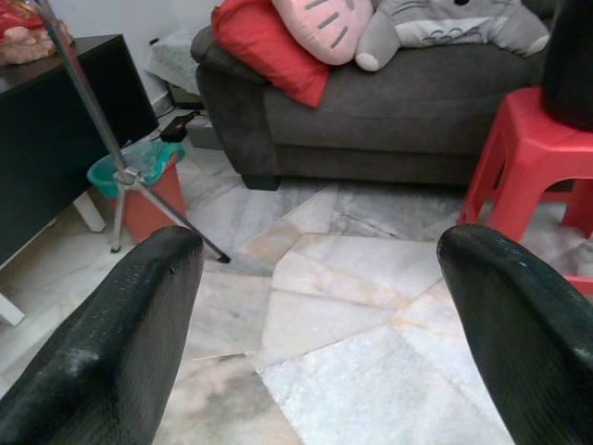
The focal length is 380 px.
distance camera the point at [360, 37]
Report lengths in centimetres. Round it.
100 cm
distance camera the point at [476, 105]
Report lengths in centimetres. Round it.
96 cm
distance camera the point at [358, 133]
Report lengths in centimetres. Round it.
110 cm
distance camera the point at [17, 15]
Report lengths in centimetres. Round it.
111 cm
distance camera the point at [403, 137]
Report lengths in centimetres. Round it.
107 cm
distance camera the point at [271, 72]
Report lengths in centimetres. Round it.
101 cm
